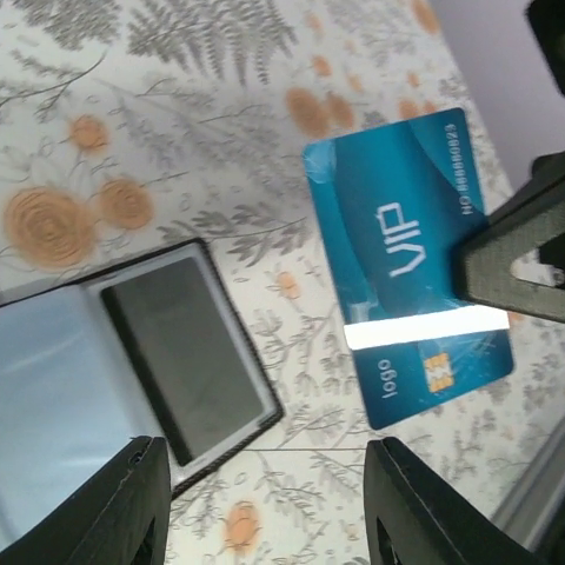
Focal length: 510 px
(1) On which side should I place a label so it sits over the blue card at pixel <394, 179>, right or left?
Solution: right
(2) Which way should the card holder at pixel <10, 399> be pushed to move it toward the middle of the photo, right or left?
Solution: right
